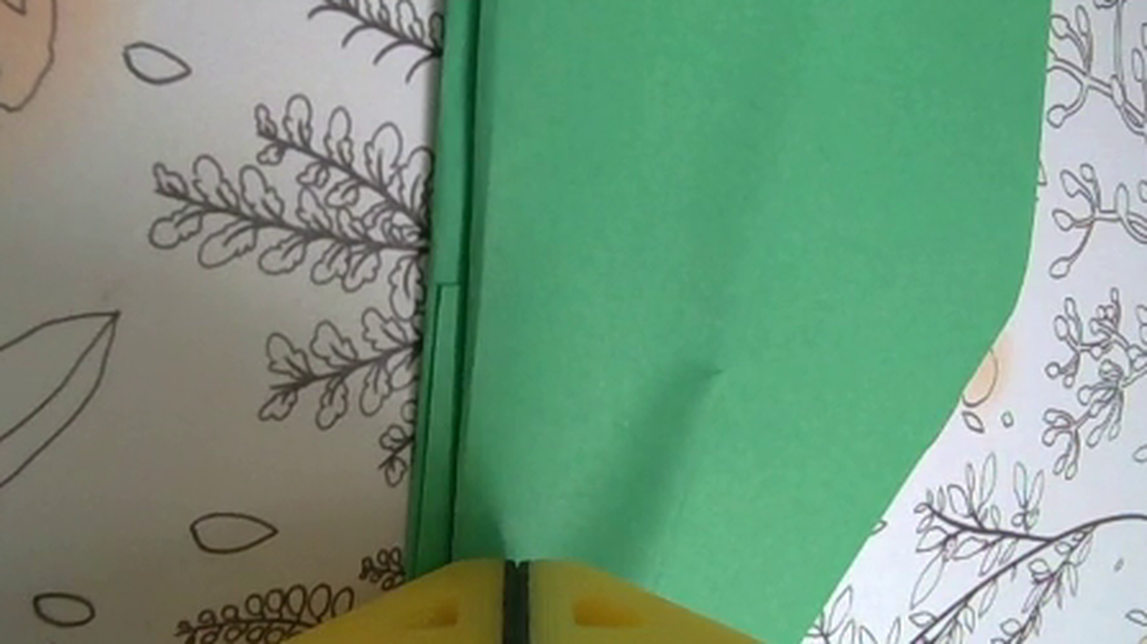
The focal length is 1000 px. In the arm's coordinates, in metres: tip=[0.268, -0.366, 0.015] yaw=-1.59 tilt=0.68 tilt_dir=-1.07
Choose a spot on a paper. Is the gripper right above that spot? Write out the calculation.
Paper: pixel (742, 91)
Spot straight below the gripper: (497, 600)
Offset right in the picture ≈ 0.029 m
Offset up in the picture ≈ 0.048 m
Picture right, in the arm's axes = (cos(yaw), sin(yaw)) = (cos(-1.59), sin(-1.59)) = (-0.019, -1.000)
Picture up, in the arm's axes = (-sin(yaw), cos(yaw)) = (1.000, -0.019)
Move = offset right × picture right + offset up × picture up = 0.029 × (-0.019, -1.000) + 0.048 × (1.000, -0.019) = (0.047, -0.030) m
Goal = tip + move = (0.268, -0.366) + (0.047, -0.030) = (0.315, -0.396) m
Length of the move = √(0.047² + (-0.030)²) = 0.056 m
Lined up (within 0.02 m)? 0.056 ≥ 0.02, so no
